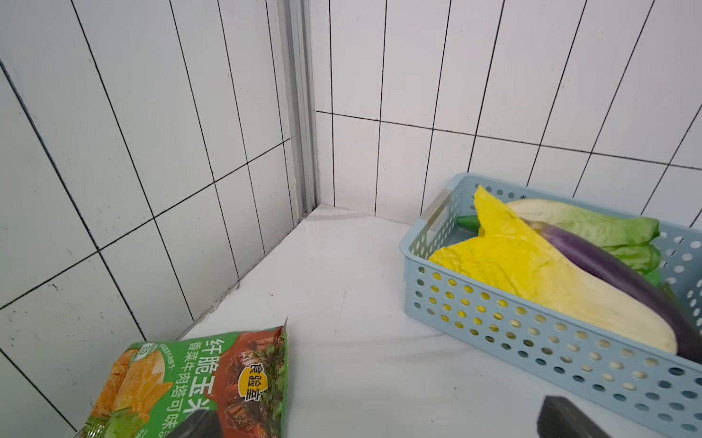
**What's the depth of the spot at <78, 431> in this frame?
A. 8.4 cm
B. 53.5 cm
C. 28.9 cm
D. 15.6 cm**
C. 28.9 cm

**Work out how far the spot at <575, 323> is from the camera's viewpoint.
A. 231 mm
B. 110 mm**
A. 231 mm

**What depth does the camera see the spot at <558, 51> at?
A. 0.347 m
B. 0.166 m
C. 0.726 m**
A. 0.347 m

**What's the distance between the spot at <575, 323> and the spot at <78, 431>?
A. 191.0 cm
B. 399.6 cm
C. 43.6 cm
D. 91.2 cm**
C. 43.6 cm

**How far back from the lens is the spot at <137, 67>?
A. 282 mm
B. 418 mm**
A. 282 mm

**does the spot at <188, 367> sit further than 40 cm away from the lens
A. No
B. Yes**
A. No

